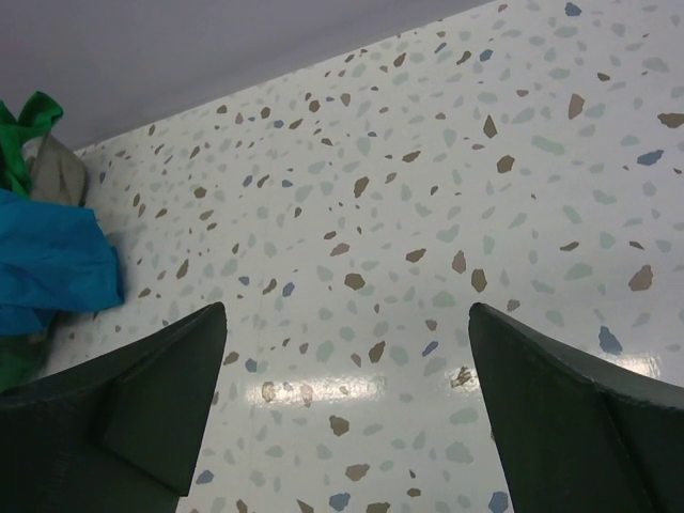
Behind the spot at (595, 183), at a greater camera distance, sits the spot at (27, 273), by 114 millimeters.
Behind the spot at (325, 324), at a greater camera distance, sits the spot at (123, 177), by 205 millimeters.
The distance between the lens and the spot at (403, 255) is 385 millimeters.
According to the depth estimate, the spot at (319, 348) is 384 millimeters from the camera.
